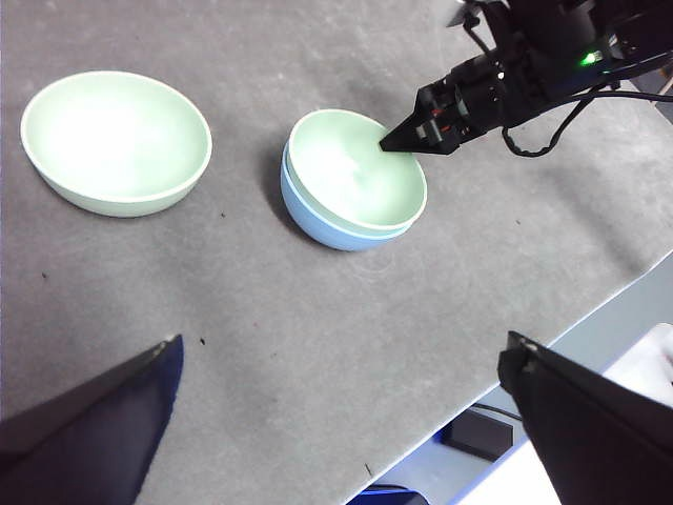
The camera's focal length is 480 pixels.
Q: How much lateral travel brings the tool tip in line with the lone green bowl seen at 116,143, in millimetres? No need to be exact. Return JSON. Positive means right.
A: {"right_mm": -201}
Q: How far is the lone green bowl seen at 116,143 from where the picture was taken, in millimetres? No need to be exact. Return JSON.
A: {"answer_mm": 424}
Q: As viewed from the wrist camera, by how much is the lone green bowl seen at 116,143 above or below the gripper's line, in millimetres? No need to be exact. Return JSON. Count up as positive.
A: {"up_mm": 14}
